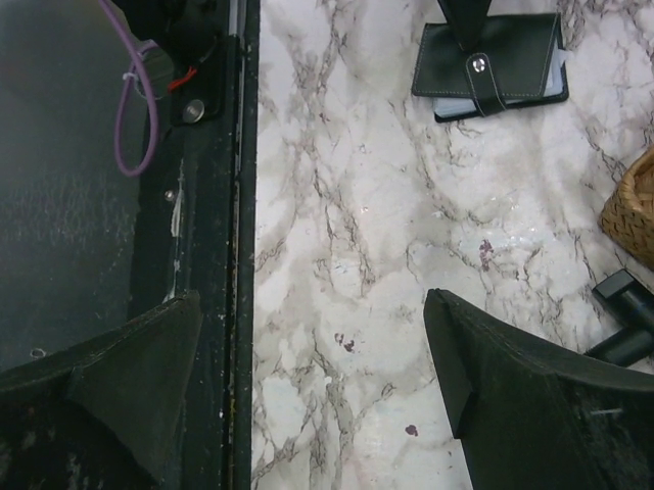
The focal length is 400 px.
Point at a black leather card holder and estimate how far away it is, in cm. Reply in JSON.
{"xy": [505, 70], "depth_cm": 31.3}
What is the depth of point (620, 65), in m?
0.308
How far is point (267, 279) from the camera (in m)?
0.379
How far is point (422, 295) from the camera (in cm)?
32.3
